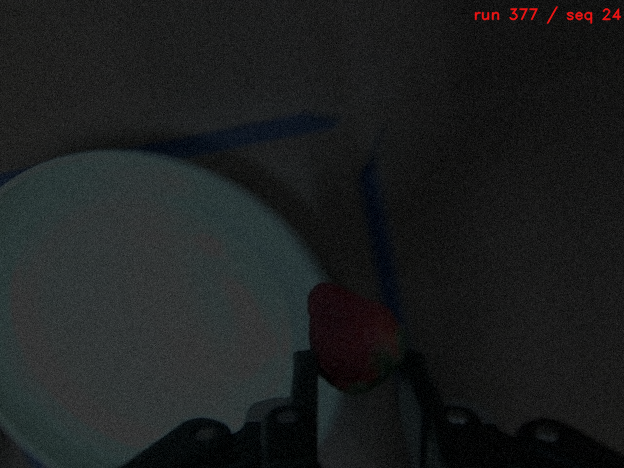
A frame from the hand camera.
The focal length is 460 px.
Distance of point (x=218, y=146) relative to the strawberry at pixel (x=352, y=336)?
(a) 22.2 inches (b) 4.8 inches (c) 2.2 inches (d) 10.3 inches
b
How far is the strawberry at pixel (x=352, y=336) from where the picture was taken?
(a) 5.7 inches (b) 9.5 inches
a
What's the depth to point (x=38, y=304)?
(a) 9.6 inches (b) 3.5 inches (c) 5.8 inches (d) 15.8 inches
a
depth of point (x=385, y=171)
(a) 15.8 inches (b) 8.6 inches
b
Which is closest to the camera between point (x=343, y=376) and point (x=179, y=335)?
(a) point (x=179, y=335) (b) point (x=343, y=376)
b
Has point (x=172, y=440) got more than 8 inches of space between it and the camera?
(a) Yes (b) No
b
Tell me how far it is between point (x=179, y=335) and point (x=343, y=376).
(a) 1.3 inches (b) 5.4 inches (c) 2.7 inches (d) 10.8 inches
b
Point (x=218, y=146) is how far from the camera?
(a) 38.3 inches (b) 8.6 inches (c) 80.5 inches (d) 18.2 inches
b
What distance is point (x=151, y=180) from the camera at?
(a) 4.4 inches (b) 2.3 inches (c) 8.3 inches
c
